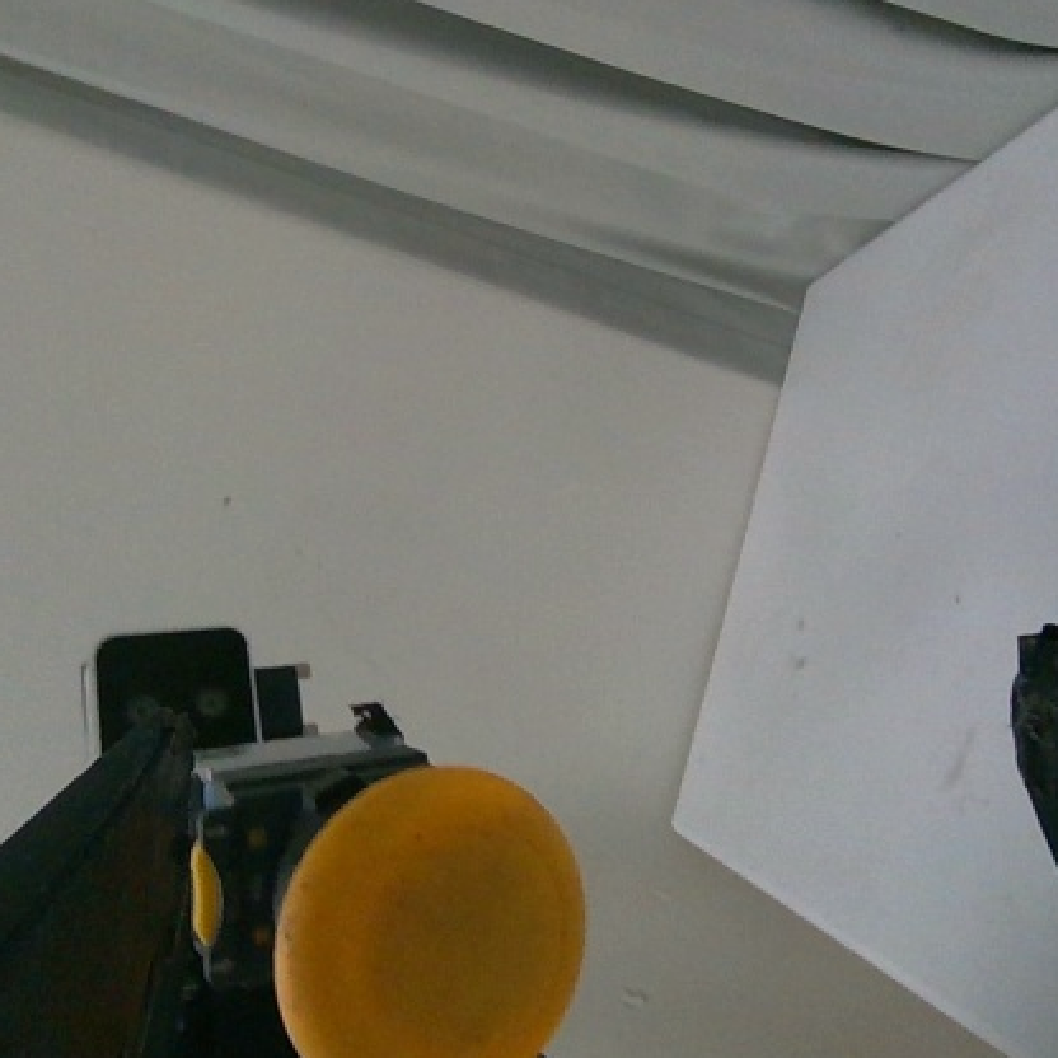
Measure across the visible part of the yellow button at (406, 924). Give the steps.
Physical span: about 3.5 cm
Endpoints: (278, 924), (583, 924)
Span in the image = 583 - 278 = 305 px
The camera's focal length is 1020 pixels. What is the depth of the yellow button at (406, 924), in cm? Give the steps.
Depth = focal length * physical span / span in the image = 1020 * 3.5 / 305 = 11.7 cm
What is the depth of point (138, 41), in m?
0.685
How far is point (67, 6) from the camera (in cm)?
66.2
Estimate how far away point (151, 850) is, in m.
0.091
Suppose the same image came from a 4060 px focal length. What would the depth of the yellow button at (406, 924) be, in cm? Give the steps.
Depth = focal length * physical span / span in the image = 4060 * 3.5 / 305 = 46.6 cm
